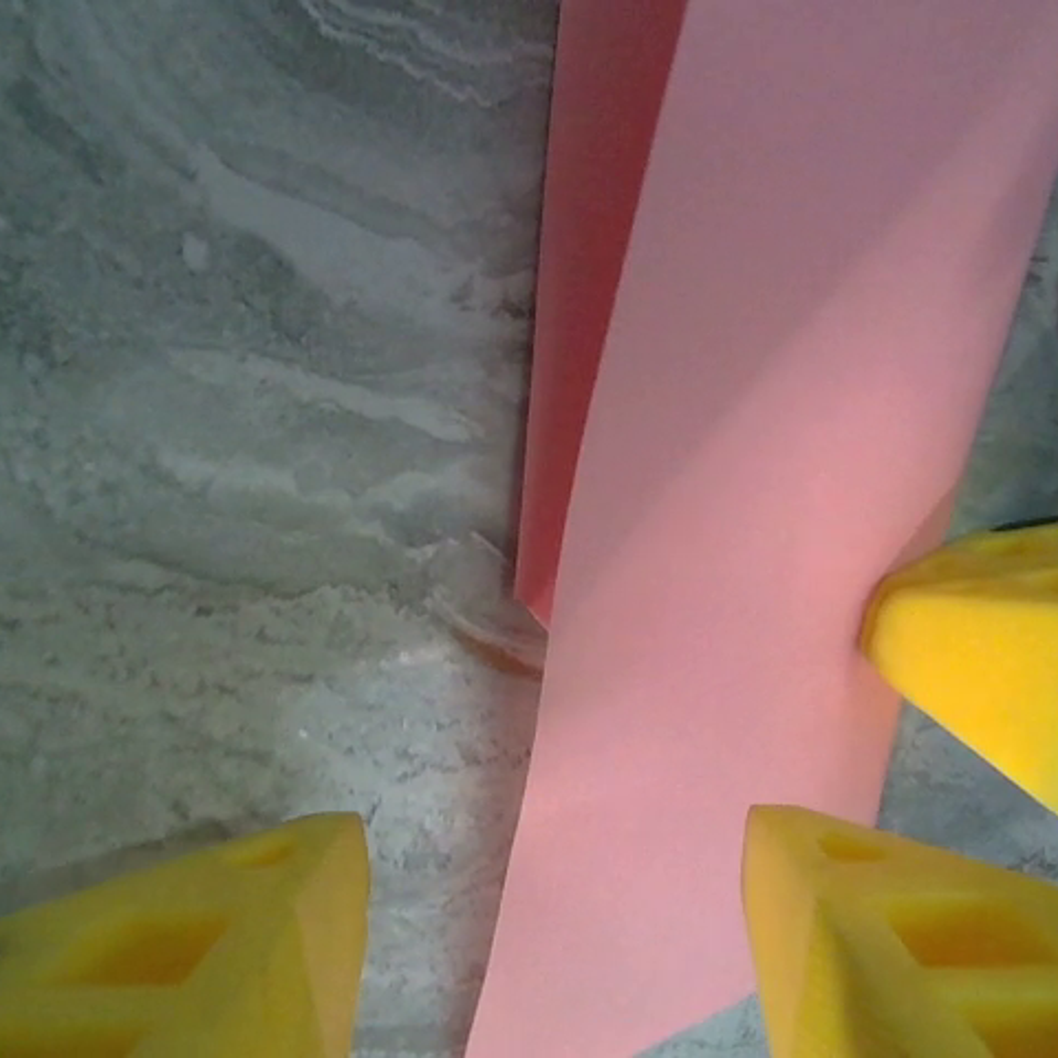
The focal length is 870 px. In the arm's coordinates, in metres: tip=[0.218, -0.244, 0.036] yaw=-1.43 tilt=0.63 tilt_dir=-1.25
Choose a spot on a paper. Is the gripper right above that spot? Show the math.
Paper: pixel (794, 422)
Going straight down, the gripper lands at: (444, 754)
Offset right in the image ~ 0.059 m
Offset up in the image ~ 0.036 m
Image right, in the arm's axes = (cos(yaw), sin(yaw)) = (cos(-1.43), sin(-1.43)) = (0.140, -0.990)
Image up, in the arm's axes = (-sin(yaw), cos(yaw)) = (0.990, 0.140)
Move = offset right * image right + offset up * image up = 0.059 * (0.140, -0.990) + 0.036 * (0.990, 0.140) = (0.044, -0.053) m
Goal = tip + move = (0.218, -0.244) + (0.044, -0.053) = (0.262, -0.297) m
Distance to move = sqrt(0.044**2 + (-0.053)**2) = 0.069 m
Lined up (within 0.02 m)? 0.069 >= 0.02, so no
